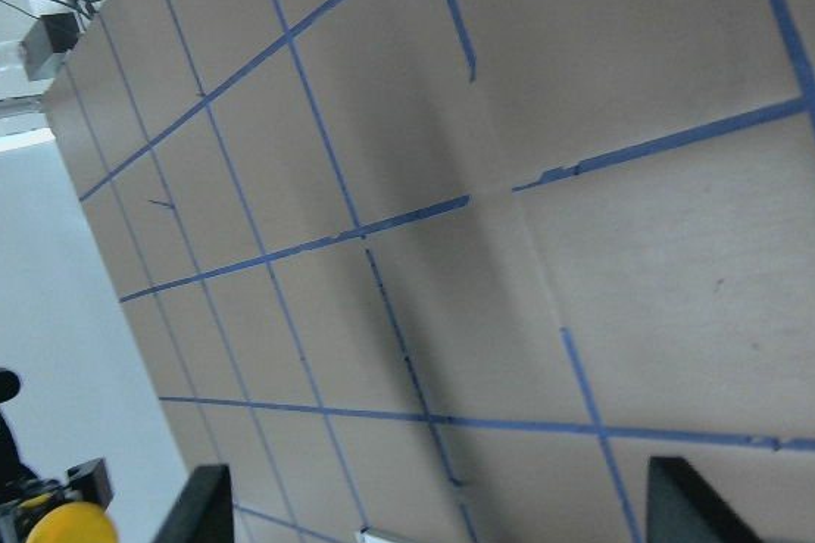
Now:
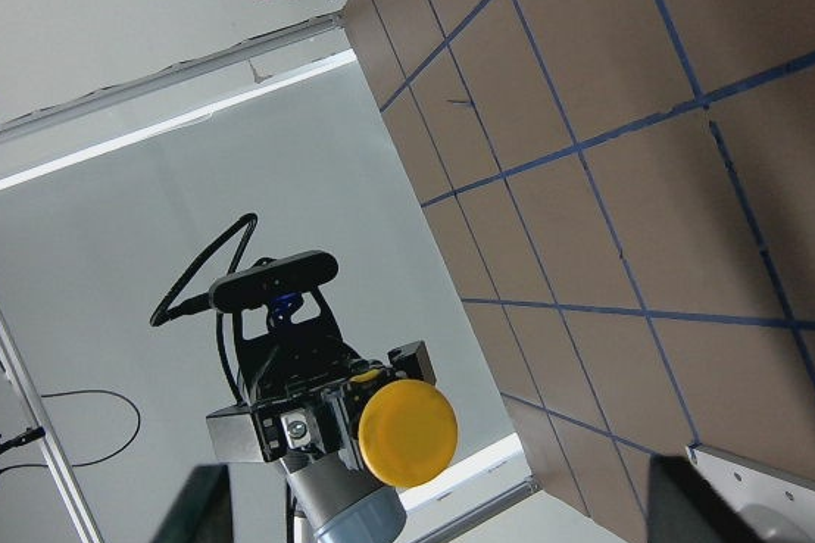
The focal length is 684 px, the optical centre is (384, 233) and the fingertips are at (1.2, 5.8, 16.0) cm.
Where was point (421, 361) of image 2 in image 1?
[98, 479]
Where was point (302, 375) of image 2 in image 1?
out of view
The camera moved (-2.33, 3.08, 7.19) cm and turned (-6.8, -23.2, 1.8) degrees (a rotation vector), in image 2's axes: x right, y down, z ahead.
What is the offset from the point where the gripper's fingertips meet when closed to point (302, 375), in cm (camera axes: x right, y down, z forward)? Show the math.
Match in image 1: out of view, so can't triangulate
Depth by eye ≈ 41.0 cm
Right of the camera = (x − centre x) × depth / focal length = (302 − 384) × 41.0 / 684 = -4.9 cm
Down from the camera = (y − centre y) × depth / focal length = (375 − 233) × 41.0 / 684 = 8.5 cm
From the fingertips = (right, down, depth) − fingertips = (-4.9, 8.5, 41.0) − (1.2, 5.8, 16.0) = (-6.1, 2.7, 25.0) cm
If I closed now, would that point be between the fingertips? no
